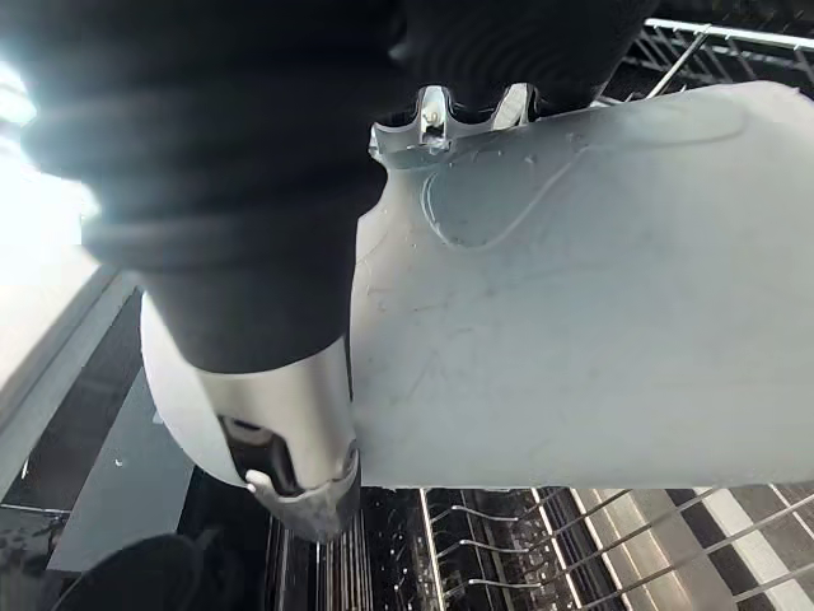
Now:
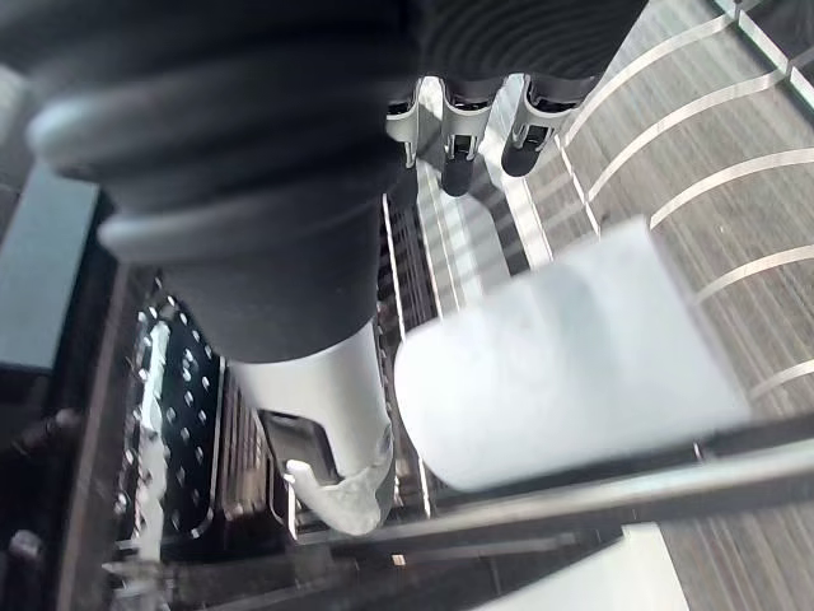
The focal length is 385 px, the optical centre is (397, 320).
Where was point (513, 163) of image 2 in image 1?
moved
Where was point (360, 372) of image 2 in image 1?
on the gripper
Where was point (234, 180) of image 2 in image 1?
on the gripper
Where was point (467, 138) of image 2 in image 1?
moved
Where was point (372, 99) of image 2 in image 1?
on the gripper
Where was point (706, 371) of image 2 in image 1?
out of view
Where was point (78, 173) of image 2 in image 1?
on the gripper
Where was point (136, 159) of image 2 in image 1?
on the gripper
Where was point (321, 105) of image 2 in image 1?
on the gripper
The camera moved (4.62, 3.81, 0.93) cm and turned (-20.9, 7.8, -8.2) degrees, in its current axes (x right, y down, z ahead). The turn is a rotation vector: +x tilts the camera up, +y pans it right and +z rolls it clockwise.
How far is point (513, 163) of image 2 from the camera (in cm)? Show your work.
In image 1: it moved, so can't triangulate
Depth by eye ≈ 15.4 cm
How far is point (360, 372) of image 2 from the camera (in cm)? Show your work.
In image 1: it moves with the camera, so can't triangulate
Depth by eye ≈ 7.3 cm
